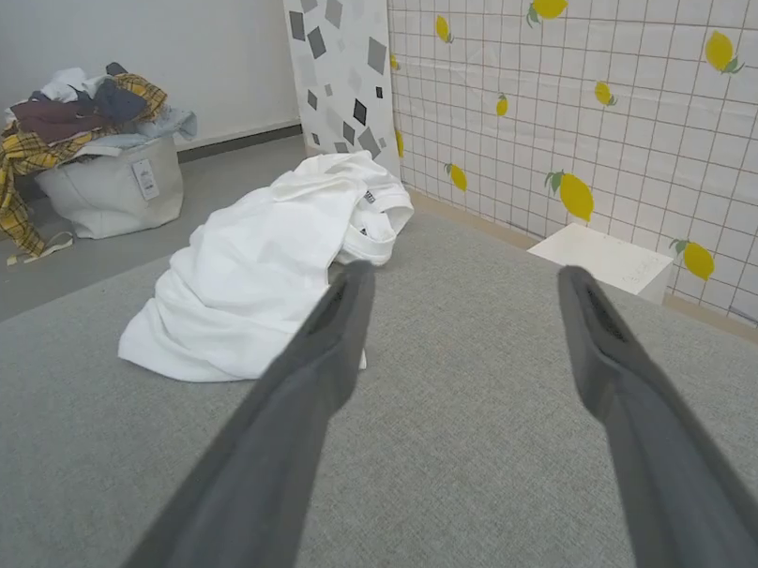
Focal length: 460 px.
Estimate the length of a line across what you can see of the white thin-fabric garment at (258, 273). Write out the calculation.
True size ~ 26.4 cm
Opposite edges: (152, 370), (379, 165)
Apparent size = sqrt((379 - 152)**2 + (370 - 165)**2) = 306 px
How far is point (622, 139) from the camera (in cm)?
86.0
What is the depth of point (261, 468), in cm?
6.2
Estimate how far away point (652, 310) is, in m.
0.382
